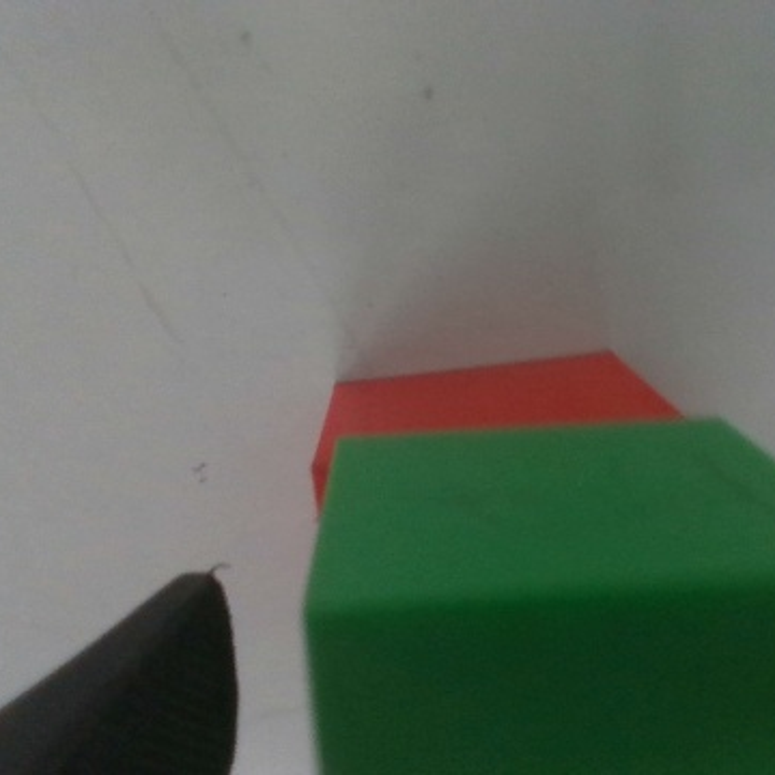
[request] What depth would a depth sensor at the camera report for the red cube seen at (487, 410)?
A: 9.2 centimeters
B: 52.0 centimeters
C: 29.1 centimeters
D: 16.3 centimeters
[reply] D
[request] What depth would a depth sensor at the camera report for the green cube seen at (606, 593)?
A: 4.7 centimeters
B: 2.6 centimeters
C: 8.5 centimeters
D: 15.2 centimeters
[reply] C
[request] For the gripper to line up with the green cube seen at (606, 593), what vertical move in the gripper's own frame is needed?
A: up: 2.5 centimeters
B: down: 2.5 centimeters
[reply] A
